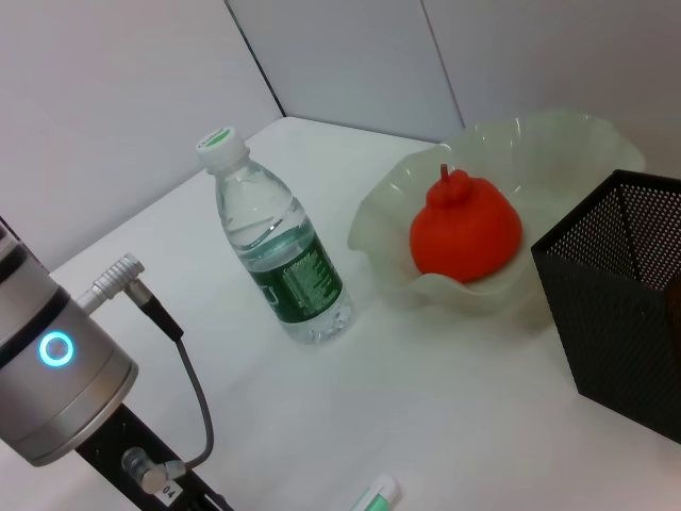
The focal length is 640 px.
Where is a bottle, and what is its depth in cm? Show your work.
Pixel: (278, 256)
Opposite edges: (210, 133), (333, 336)
Size in the image = sqrt((333 - 210)^2 + (336 - 133)^2) = 237 px
Actual size: about 17.6 cm
Depth = focal length * actual size / size in the image = 640 * 17.6 / 237 = 47.5 cm
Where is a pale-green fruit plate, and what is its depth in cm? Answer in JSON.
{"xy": [596, 145], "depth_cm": 47.8}
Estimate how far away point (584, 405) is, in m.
0.363
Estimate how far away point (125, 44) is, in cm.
82.3
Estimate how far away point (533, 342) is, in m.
0.414
